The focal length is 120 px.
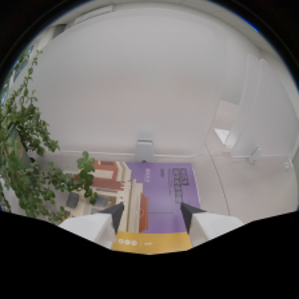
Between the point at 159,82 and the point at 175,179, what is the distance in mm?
175

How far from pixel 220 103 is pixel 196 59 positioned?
653 millimetres

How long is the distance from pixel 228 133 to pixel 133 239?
1.064 feet

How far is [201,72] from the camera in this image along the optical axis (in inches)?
5.54

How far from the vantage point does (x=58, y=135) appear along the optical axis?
0.22 m

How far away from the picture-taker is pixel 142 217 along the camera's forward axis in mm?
167

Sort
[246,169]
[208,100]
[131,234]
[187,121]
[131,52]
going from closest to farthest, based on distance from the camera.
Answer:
[131,52], [131,234], [208,100], [187,121], [246,169]

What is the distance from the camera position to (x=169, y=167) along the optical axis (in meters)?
0.24

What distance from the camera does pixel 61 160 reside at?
0.795 feet

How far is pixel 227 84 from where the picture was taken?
0.72 m

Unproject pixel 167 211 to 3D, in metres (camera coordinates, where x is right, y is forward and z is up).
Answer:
(0.030, 0.174, -0.102)

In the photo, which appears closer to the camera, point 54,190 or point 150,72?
point 150,72

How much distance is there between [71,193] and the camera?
185 millimetres

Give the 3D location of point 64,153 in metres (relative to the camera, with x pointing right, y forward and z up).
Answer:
(-0.235, 0.260, -0.007)

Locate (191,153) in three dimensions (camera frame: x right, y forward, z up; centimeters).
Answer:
(9.7, 25.8, -0.6)

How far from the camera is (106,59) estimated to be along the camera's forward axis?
0.12 m

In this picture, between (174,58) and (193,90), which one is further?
(193,90)

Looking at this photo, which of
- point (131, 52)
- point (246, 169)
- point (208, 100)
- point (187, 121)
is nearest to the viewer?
point (131, 52)

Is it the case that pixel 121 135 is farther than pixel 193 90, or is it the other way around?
pixel 121 135

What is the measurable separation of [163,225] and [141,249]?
0.184 feet

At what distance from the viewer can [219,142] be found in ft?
1.07

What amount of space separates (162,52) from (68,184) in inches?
10.09

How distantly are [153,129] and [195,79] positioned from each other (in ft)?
0.39
